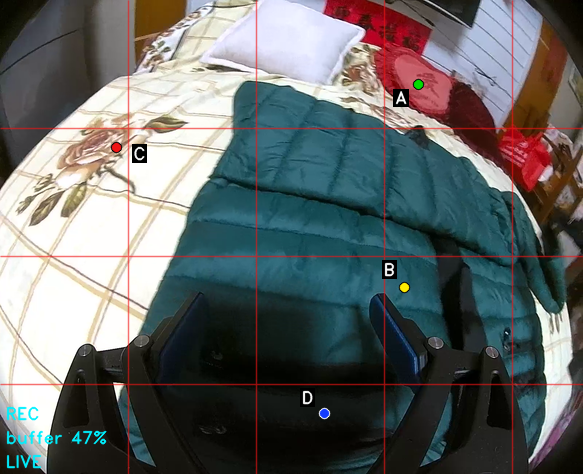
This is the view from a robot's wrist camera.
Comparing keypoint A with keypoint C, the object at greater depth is keypoint A.
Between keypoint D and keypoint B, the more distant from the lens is keypoint B.
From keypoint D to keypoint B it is 10.2 cm.
